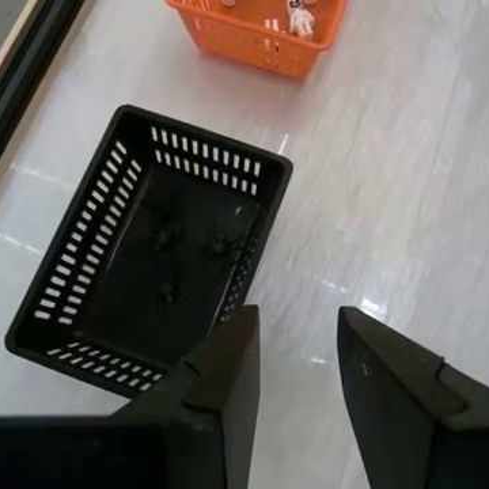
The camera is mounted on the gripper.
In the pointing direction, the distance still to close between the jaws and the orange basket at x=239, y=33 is 0.225 metres.
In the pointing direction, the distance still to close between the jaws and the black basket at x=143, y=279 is 0.170 metres.
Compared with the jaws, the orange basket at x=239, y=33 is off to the left.
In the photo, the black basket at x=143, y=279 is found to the left of the gripper.
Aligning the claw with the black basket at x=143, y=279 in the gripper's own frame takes 0.088 metres left and 0.062 metres down.
